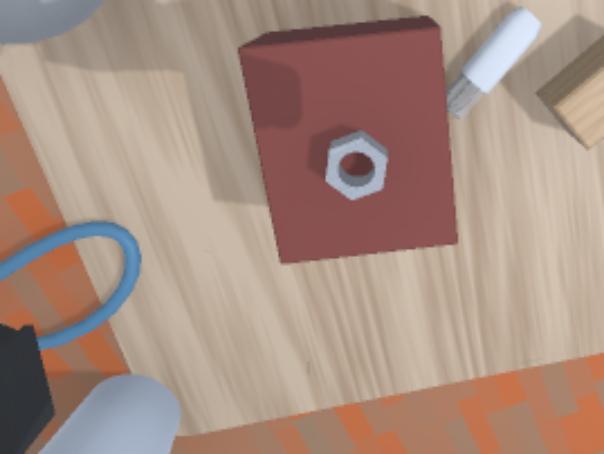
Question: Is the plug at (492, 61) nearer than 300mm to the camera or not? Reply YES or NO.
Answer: YES

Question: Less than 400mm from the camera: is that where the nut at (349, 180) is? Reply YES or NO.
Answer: YES

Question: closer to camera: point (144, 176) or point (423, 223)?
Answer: Point (423, 223) is closer to the camera.

